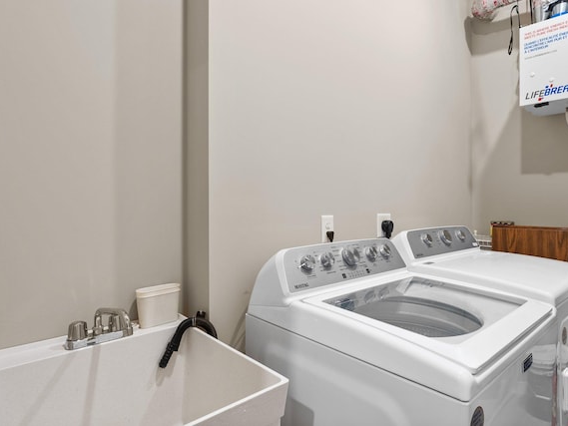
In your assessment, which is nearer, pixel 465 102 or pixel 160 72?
pixel 160 72

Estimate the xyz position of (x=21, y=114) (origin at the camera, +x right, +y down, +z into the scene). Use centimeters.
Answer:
(-75, -28, 100)

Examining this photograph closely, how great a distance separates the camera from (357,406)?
30.7 inches

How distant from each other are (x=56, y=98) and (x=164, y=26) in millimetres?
458

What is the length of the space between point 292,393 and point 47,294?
0.78 m

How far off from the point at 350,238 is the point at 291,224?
363 millimetres

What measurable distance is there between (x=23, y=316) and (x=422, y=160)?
1974 millimetres

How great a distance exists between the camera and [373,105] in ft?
5.69

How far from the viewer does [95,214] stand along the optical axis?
1113mm

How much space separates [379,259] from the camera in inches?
53.7

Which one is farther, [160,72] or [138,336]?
[160,72]

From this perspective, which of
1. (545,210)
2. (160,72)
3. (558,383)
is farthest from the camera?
(545,210)

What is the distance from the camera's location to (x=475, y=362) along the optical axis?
65 cm

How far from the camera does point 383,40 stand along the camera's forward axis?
5.89ft

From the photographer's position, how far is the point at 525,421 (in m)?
0.79

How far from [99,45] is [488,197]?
95.5 inches

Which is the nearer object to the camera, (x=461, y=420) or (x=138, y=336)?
(x=461, y=420)

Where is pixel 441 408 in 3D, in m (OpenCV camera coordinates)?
(0.30, 0.37, 0.63)

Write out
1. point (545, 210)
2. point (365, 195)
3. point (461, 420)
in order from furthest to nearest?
1. point (545, 210)
2. point (365, 195)
3. point (461, 420)

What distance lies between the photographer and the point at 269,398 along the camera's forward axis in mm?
760

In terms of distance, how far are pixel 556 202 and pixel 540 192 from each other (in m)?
0.11

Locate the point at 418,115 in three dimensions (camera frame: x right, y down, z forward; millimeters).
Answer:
(801, -580, 2007)

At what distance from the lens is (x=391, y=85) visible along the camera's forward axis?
72.6 inches
